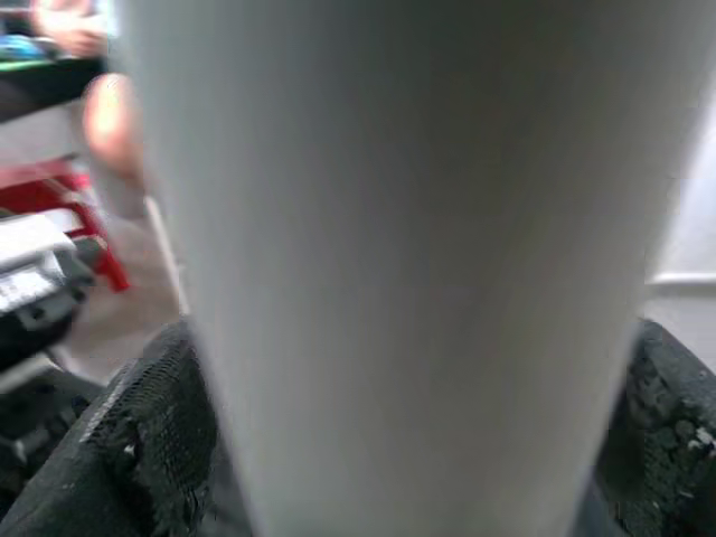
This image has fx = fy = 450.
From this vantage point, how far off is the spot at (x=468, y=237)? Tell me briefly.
The camera sees the spot at (x=468, y=237) at a depth of 4.1 cm.
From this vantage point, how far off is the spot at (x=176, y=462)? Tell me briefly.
The camera sees the spot at (x=176, y=462) at a depth of 6.7 cm.
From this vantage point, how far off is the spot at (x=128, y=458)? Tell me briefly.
The camera sees the spot at (x=128, y=458) at a depth of 6.0 cm.
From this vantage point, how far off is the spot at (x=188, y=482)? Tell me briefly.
The camera sees the spot at (x=188, y=482) at a depth of 6.9 cm.
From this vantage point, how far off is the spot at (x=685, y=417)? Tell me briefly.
The camera sees the spot at (x=685, y=417) at a depth of 6.1 cm.
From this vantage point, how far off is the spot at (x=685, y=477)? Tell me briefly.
The camera sees the spot at (x=685, y=477) at a depth of 6.1 cm.
